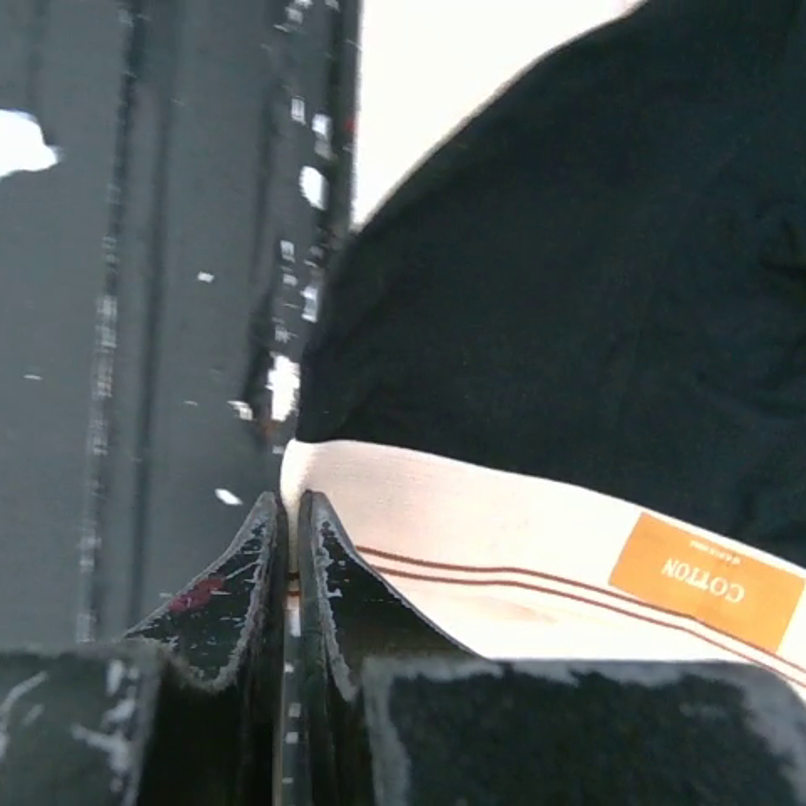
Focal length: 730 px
Q: Estimate how far from the lens the cream waistband seen at <549, 571> is. Report lengths in inches. Format: JSON
A: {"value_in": 8.2}
Q: Camera-to-orange label seen at <679, 571> range, in inches? Format: JSON
A: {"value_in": 8.3}
Q: How wide is the orange label seen at <679, 571>, for grasping purposes, in inches? Format: JSON
A: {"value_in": 0.9}
